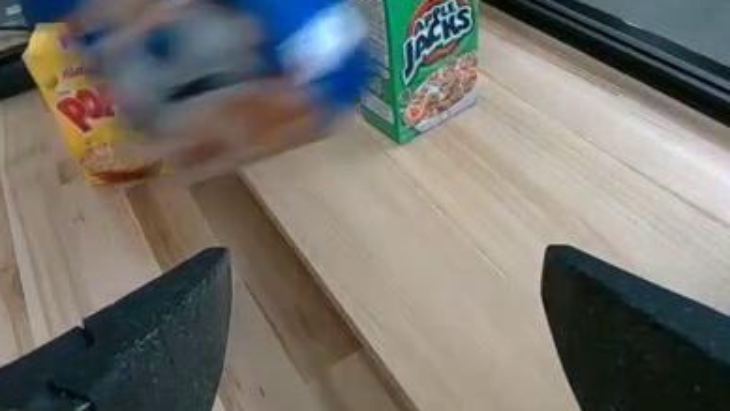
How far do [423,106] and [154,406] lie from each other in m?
0.352

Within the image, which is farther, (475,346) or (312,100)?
(475,346)

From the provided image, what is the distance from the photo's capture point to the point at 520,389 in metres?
0.287

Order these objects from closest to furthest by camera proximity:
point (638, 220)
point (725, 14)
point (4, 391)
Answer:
point (4, 391)
point (638, 220)
point (725, 14)

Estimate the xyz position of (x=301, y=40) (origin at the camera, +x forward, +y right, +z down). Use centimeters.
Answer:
(18.8, -2.0, -5.2)

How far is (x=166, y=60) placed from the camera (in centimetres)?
19.2

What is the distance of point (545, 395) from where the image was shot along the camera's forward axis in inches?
11.15

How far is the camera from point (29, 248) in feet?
1.464

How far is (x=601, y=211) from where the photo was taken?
0.363 m

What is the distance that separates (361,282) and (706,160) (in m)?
0.271

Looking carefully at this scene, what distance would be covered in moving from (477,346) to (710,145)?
0.266 metres

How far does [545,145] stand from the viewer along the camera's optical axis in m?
0.407

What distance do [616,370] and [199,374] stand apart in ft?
0.190

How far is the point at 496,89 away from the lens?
457mm

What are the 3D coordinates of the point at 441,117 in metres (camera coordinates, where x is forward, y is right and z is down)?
(0.427, 0.054, -0.062)

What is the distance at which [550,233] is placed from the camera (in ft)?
1.159

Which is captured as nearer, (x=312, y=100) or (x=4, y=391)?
(x=4, y=391)

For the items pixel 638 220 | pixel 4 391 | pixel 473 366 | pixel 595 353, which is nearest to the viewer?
pixel 4 391

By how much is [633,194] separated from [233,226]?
0.266 m

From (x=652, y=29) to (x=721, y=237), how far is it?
2.243m

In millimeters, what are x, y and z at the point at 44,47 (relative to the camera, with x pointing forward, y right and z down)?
(405, -220, -108)

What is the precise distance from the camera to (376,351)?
31.0 centimetres
